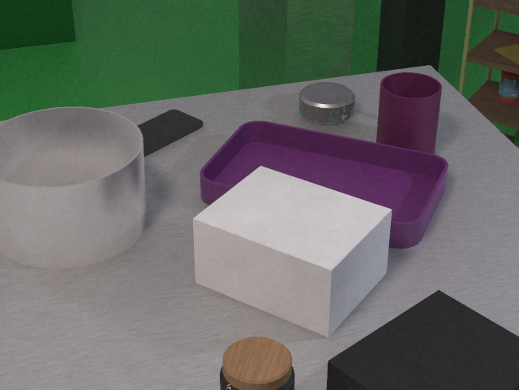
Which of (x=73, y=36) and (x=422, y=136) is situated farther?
(x=73, y=36)

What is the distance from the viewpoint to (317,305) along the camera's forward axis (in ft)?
3.423

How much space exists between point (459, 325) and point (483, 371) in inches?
2.73

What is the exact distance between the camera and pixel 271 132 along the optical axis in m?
1.404

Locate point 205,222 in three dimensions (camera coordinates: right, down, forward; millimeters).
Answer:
(-60, 30, 1083)

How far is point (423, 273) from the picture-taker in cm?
115.6

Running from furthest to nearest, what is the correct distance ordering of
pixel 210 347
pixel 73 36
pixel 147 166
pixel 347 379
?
pixel 73 36
pixel 147 166
pixel 210 347
pixel 347 379

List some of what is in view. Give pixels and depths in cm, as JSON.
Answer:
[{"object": "can", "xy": [327, 103], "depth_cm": 145.3}, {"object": "phone", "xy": [167, 129], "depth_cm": 144.0}]

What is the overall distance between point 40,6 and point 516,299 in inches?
117.11

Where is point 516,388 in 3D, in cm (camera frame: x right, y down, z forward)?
(24.2, 18.2, 91.7)

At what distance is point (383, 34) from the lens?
3.192m

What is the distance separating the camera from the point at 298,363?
3.355 feet

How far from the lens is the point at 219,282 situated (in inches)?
43.89

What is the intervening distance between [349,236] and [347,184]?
26.5 centimetres

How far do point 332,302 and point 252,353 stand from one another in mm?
169

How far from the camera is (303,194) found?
1.132m

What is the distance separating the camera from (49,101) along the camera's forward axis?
3.403 m

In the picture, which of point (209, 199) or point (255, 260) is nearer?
point (255, 260)
